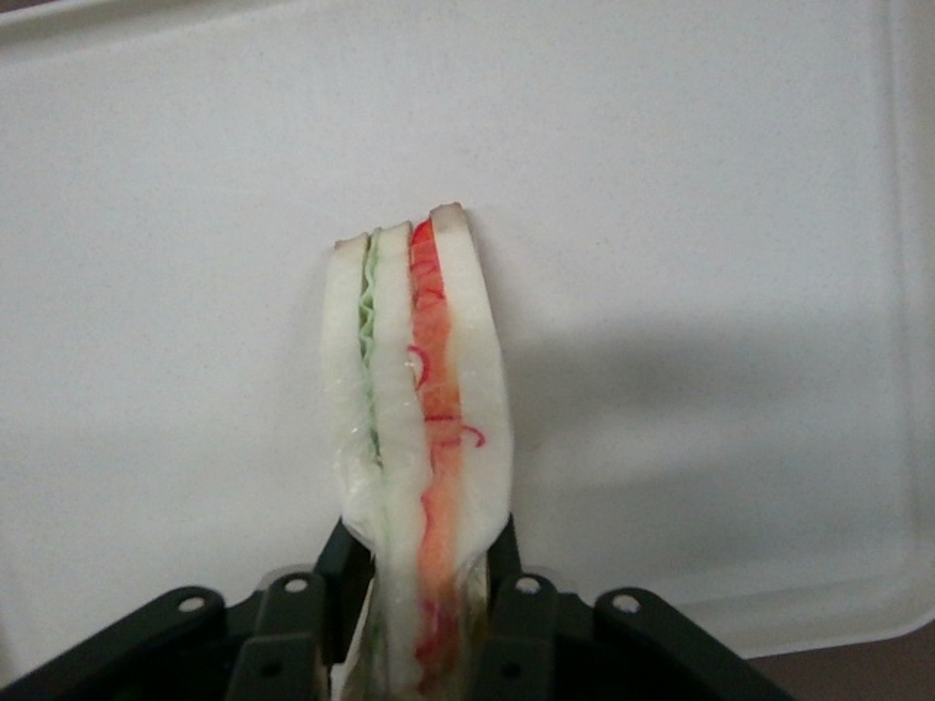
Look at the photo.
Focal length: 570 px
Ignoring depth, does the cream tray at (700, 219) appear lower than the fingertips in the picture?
No

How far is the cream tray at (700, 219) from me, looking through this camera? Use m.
Approx. 0.194 m

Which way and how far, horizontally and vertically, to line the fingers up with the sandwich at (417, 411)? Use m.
Left: 0.001 m; up: 0.043 m

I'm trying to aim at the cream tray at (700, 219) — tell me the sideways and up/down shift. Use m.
Right: 0.091 m; up: 0.094 m

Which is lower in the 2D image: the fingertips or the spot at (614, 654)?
The spot at (614, 654)

